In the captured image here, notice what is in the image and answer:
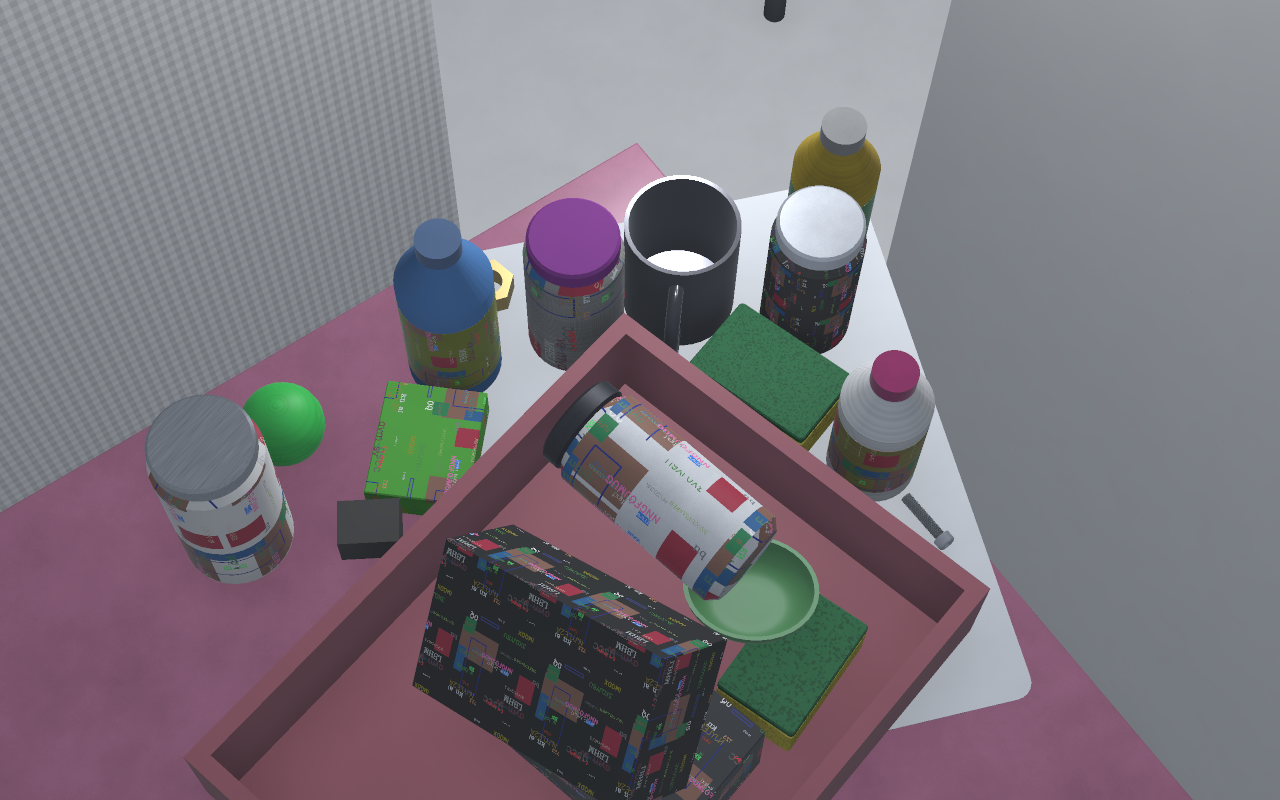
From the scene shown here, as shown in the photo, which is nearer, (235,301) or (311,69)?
(311,69)

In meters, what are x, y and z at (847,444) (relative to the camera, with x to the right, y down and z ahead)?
(0.135, 0.029, 1.253)

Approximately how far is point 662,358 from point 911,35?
1371 mm

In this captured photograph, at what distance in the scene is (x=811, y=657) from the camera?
1.214 meters

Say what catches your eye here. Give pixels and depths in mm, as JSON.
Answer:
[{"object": "bowl", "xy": [763, 599], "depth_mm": 1227}, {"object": "bottle", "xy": [881, 425], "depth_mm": 1219}]

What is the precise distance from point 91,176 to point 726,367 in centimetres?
63.0

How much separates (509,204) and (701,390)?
117.5 centimetres

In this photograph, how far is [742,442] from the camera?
1273 millimetres

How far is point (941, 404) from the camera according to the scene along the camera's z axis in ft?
6.718

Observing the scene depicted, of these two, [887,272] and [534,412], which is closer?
[534,412]

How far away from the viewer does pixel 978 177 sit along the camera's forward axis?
1.721 m

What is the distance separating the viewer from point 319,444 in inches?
51.02

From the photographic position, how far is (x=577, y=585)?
110.2 centimetres

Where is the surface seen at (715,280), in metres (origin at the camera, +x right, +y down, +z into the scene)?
(0.050, -0.080, 1.292)

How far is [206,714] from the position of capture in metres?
1.233

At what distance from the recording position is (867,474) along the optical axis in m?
1.270

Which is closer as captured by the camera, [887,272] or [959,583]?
[959,583]

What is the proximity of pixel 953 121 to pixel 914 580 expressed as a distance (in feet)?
1.962
